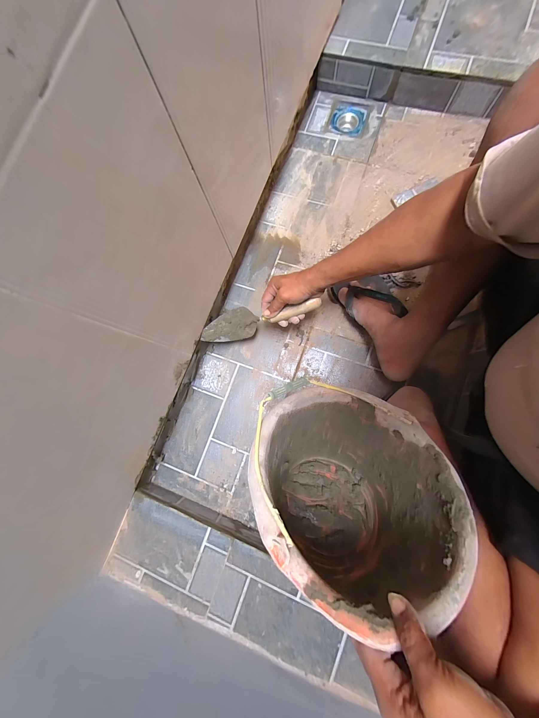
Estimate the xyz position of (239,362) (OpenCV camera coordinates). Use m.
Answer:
(-0.078, 0.008, 0.626)

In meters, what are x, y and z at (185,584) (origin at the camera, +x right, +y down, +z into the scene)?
(-0.174, 0.470, 0.500)

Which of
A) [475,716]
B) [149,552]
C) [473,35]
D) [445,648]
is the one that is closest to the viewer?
[475,716]

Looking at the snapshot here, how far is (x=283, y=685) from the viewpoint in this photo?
0.46 m

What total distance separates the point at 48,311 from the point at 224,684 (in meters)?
0.68

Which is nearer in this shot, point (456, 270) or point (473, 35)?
point (456, 270)

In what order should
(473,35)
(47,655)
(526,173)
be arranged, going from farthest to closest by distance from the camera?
1. (473,35)
2. (47,655)
3. (526,173)

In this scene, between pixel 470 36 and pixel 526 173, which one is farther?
pixel 470 36

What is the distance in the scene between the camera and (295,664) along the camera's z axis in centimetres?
45.5

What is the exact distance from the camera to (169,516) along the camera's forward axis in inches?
20.60

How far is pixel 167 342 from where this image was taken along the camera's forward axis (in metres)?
0.44

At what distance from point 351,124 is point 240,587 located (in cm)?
123.4

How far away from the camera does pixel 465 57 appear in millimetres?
612

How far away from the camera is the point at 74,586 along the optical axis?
468 millimetres

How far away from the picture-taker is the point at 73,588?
46.6 centimetres

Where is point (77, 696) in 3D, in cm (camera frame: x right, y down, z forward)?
(-27.9, 49.1, 34.9)

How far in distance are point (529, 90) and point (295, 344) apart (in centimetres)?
51.7

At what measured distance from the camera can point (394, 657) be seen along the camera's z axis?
226mm

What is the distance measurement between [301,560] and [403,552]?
0.19m

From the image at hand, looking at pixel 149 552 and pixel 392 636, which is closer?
pixel 392 636

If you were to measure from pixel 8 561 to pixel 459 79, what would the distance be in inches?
58.27

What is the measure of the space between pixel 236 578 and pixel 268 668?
179 mm

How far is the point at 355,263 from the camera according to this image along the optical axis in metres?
0.40
